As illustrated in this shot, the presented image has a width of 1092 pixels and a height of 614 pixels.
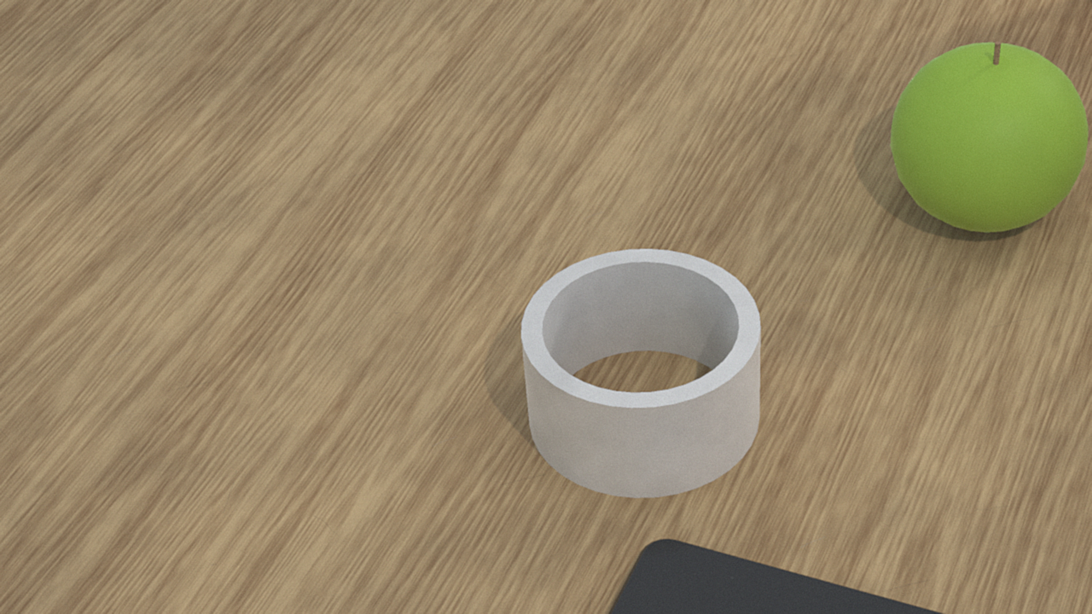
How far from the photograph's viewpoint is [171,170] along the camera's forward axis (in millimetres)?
957

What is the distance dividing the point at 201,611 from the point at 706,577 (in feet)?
0.612

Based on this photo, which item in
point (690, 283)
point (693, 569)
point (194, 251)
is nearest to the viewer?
point (693, 569)

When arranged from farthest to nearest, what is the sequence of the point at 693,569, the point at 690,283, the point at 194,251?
the point at 194,251
the point at 690,283
the point at 693,569

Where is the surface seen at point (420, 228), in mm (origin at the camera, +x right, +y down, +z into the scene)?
(-57, -36, 912)

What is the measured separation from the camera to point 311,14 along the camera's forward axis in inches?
41.42

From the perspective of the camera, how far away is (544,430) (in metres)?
0.784

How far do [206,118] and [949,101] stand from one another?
1.191 ft

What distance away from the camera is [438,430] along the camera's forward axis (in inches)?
32.01

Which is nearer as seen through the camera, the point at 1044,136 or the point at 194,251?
the point at 1044,136

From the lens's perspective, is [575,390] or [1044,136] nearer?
[575,390]

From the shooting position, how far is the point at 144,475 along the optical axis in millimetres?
804

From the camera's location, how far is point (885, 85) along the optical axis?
973 mm

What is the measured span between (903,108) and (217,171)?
321mm

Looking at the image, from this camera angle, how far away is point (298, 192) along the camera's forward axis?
3.077ft

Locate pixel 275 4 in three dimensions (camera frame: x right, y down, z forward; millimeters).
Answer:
(-142, -158, 1062)

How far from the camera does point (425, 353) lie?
2.784 feet

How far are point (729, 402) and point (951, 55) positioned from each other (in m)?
0.203

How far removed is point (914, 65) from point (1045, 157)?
16.0 centimetres

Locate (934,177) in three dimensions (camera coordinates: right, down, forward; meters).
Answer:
(0.163, -0.054, 0.850)

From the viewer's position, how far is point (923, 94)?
2.802 feet

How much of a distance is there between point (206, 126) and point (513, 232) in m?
0.177
